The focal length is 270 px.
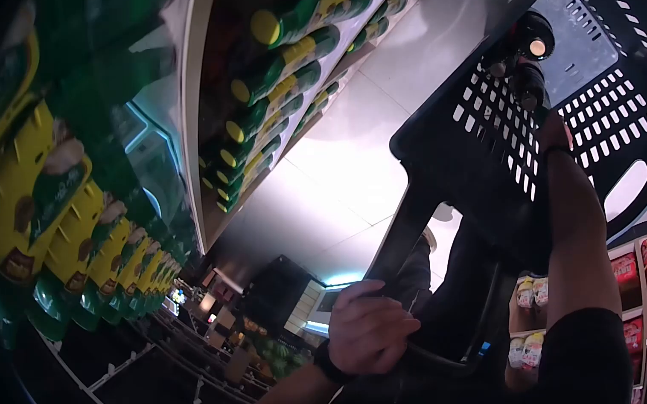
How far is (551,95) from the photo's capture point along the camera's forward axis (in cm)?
51.9

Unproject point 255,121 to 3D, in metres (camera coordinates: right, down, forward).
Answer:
(-0.113, -0.126, 0.399)

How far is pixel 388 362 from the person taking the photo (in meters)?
0.25

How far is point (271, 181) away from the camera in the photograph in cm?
206.6

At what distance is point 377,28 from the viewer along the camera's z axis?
596 millimetres

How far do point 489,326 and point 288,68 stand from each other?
19.64 inches

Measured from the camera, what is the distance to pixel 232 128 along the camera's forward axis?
0.40 meters

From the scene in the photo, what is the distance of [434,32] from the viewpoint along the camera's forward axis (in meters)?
0.67

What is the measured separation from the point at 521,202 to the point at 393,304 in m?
0.35

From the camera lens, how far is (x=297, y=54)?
35.0cm

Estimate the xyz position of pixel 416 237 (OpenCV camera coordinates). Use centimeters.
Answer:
(11.7, 4.7, 32.0)

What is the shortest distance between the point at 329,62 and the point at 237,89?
0.752 ft

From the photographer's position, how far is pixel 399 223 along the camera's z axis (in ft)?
1.06

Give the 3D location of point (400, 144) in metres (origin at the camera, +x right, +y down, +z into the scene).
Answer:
(0.102, -0.077, 0.339)

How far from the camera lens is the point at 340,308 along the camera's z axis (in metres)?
0.28
